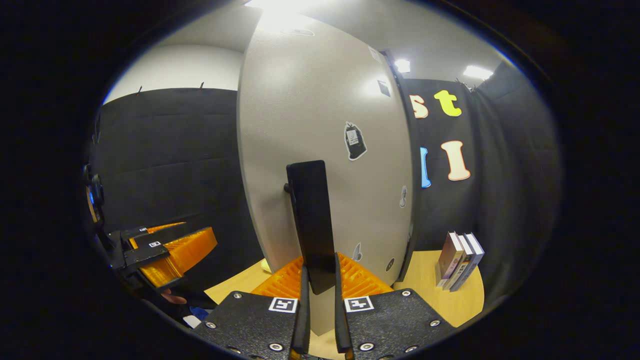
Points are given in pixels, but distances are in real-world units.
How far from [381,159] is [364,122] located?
0.071m

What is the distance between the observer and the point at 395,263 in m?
0.328

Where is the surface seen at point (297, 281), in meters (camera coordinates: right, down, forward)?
(-0.017, 0.082, 0.097)

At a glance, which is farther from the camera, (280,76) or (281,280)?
(280,76)

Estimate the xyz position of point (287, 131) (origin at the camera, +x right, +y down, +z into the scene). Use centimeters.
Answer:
(-2.9, -5.2, 13.1)

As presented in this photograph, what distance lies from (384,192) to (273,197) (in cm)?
18.4

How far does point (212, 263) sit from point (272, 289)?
4.601 ft

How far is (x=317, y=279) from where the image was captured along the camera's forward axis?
0.121m

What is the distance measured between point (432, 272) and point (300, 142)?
779 millimetres

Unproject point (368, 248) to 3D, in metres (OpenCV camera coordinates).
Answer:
(0.077, 0.119, 0.231)

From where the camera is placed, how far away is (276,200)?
127 millimetres

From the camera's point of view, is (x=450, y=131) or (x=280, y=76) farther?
(x=450, y=131)

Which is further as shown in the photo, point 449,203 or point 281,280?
point 449,203

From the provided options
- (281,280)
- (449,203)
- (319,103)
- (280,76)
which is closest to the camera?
(281,280)

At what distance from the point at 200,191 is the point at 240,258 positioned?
713 millimetres

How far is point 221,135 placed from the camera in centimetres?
92.4

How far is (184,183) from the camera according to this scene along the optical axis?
0.806 metres

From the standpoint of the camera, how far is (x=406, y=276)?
0.506 meters

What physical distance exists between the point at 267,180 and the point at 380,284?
123 mm

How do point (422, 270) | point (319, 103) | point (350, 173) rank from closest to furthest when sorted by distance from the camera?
point (319, 103)
point (350, 173)
point (422, 270)

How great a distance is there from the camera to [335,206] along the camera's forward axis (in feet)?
0.563

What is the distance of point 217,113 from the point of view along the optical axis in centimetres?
87.4

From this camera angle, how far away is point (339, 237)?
18.0cm
